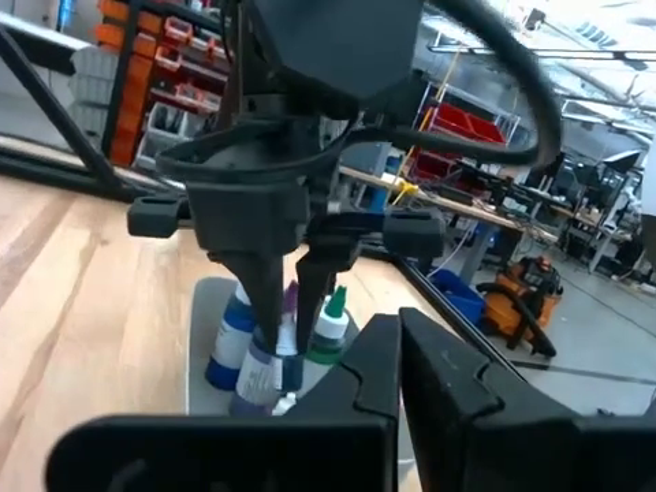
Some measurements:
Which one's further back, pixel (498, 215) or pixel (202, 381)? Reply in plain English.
Between pixel (498, 215) and pixel (202, 381), the more distant from the lens is pixel (498, 215).
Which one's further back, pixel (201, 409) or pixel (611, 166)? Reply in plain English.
Between pixel (201, 409) and pixel (611, 166), the more distant from the lens is pixel (611, 166).
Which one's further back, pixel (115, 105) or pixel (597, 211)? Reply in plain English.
Between pixel (115, 105) and pixel (597, 211), the more distant from the lens is pixel (597, 211).
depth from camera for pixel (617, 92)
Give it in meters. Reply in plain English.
The distance between the lens and pixel (617, 92) is 4.37m.
